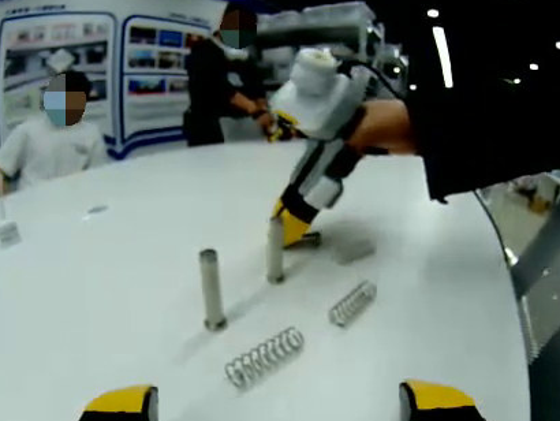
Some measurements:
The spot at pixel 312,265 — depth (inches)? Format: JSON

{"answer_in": 11}

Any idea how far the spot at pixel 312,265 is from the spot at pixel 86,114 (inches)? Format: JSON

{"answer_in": 84}

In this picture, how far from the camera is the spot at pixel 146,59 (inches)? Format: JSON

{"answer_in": 77}

